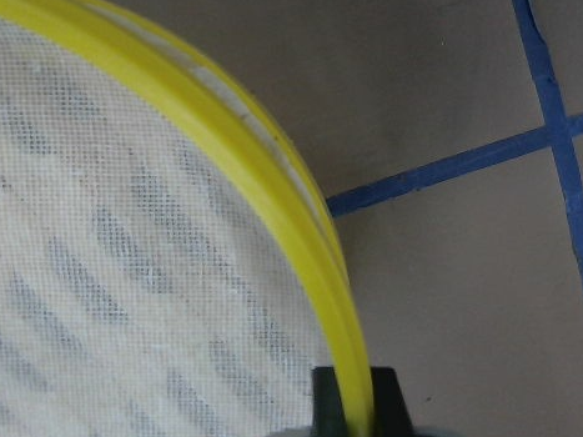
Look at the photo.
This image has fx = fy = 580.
> Please determine how far apart pixel (521, 381) and pixel (187, 407) are. Report lengths in inches. Just the number.
7.4
> Between pixel (538, 427) and pixel (187, 407), which is at greater depth?
pixel (538, 427)
> What's the z-distance of pixel (521, 381) from the camera? Report lengths in inches. Just the number.
11.4
